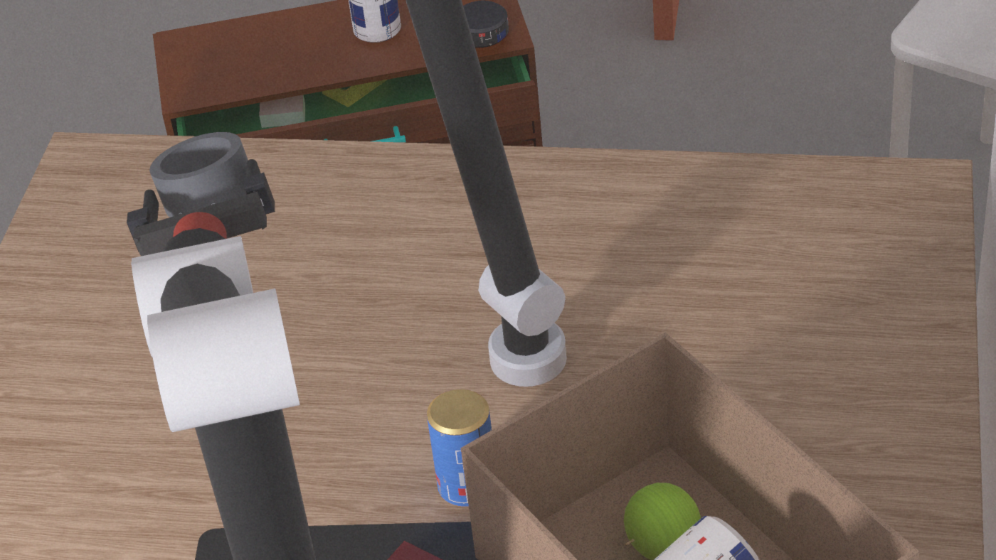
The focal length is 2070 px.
Prompt: Which is closer to where the photo was taken from, the point at <762, 171> or the can at <452, 433>? Format: JSON
Response: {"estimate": "can at <452, 433>"}

Prompt: Which is closer to where the photo was taken from, the point at <587, 440> or the point at <127, 196>? Format: JSON
Response: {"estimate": "point at <587, 440>"}

Prompt: Which is closer to where the photo was taken from, the point at <755, 526> or the point at <146, 143>? Format: JSON
Response: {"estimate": "point at <755, 526>"}

Prompt: What's the camera depth reading for the point at <85, 266> in metres? Format: JSON
Response: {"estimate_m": 2.58}

Prompt: Is the point at <427, 454> less than 1.5 m away from where the picture was taken? Format: JSON
Response: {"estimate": false}

Prompt: Report the point-to-point distance between the point at <755, 526> and the can at <452, 433>. (in metres) Format: JSON
Response: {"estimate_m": 0.33}

Prompt: How far are the point at <762, 171> and the point at <146, 143> from each other in metres? Format: JSON
Response: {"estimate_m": 0.81}

